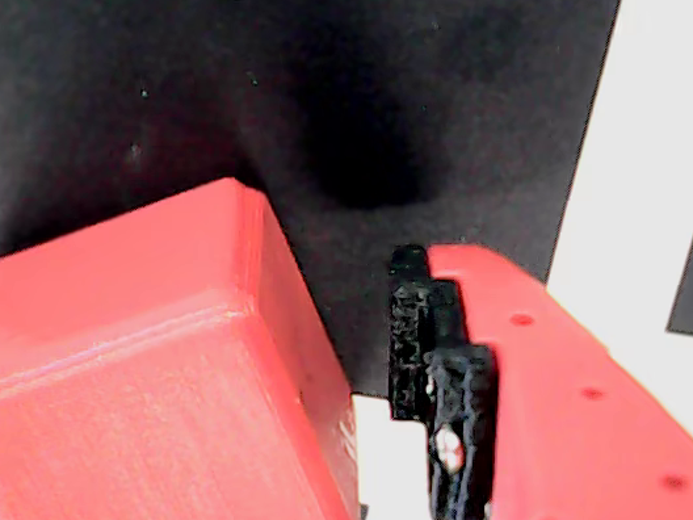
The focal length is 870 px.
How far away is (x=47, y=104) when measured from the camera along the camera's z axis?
0.090m

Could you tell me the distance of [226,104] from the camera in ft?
0.296

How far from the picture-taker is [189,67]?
0.089m

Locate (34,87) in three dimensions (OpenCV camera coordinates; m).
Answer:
(-0.033, -0.018, 0.090)

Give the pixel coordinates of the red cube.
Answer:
[151, 394]

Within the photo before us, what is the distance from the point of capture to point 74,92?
9.0 centimetres

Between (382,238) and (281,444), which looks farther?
(382,238)

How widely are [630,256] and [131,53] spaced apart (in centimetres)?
6.0

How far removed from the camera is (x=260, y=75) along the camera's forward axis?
8.9 cm

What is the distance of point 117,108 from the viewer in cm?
9.0

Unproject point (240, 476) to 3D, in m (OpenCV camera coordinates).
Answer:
(-0.009, 0.017, 0.069)

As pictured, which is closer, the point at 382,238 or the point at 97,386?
the point at 97,386

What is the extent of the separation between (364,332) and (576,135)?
3.3 cm

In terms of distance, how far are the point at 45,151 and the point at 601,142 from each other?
0.060m

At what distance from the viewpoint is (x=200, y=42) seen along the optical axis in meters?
0.088

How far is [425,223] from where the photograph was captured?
9.5cm
